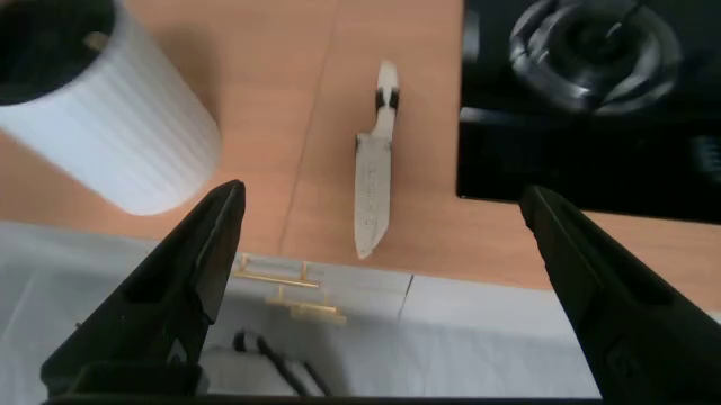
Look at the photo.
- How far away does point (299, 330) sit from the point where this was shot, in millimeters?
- 1172 millimeters
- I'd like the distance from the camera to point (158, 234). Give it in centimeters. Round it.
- 44 centimeters
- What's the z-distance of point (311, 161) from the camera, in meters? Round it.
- 0.48 meters
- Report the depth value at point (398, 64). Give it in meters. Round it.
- 0.54 meters
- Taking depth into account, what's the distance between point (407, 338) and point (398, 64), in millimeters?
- 863 millimeters
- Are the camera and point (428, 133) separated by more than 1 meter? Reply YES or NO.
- NO
